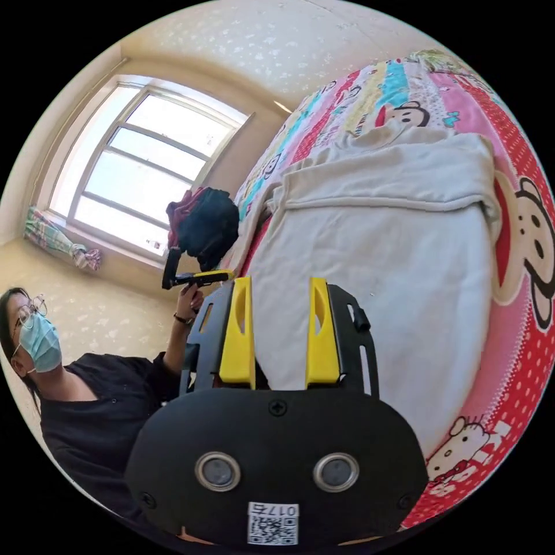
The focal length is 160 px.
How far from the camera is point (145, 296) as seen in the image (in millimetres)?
1235

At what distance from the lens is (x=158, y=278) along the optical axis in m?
1.32

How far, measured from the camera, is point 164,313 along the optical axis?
4.012 feet

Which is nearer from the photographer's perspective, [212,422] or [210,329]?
[212,422]

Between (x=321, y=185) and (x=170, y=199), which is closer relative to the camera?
(x=321, y=185)

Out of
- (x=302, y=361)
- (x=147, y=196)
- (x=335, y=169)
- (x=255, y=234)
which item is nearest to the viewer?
(x=302, y=361)

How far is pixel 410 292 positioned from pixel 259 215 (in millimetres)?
461

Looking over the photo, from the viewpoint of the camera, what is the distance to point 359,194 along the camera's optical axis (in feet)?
0.76

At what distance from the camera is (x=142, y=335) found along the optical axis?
2.798ft

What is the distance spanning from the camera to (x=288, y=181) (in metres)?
0.38

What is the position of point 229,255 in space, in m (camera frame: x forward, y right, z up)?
(0.673, -0.212, 0.120)

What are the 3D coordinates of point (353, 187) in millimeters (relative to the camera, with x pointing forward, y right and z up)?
(246, 137, 173)

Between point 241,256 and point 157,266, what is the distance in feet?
4.32

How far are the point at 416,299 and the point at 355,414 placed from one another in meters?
0.16

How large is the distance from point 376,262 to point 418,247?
0.189 ft

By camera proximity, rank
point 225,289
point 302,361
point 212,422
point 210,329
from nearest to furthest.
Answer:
point 212,422 → point 210,329 → point 225,289 → point 302,361

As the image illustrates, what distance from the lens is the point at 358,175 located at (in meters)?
0.24

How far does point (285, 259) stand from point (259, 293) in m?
0.10

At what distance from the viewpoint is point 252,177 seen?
868 millimetres

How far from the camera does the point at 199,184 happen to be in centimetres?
122.0

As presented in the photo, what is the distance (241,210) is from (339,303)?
0.83 metres

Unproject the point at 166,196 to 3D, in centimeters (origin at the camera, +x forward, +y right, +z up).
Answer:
(121.6, -108.8, 84.1)

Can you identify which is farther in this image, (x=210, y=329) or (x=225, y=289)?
(x=225, y=289)
